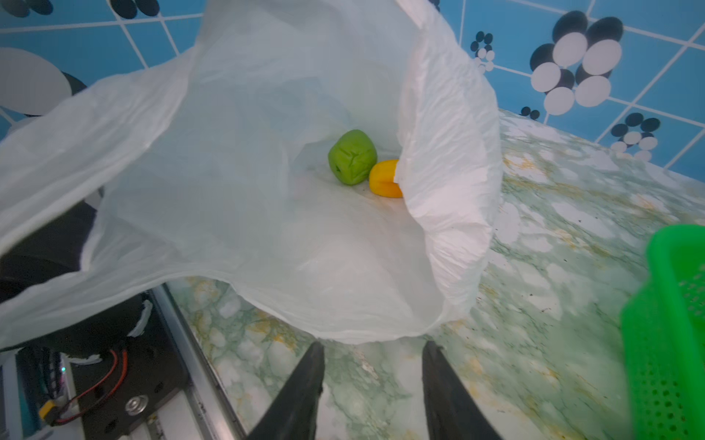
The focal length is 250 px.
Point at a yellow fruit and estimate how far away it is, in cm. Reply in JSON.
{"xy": [384, 179], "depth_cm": 36.5}
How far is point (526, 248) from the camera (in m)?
0.33
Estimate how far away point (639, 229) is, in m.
0.36
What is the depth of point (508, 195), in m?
0.40
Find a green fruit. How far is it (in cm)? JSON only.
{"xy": [353, 157], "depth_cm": 36.1}
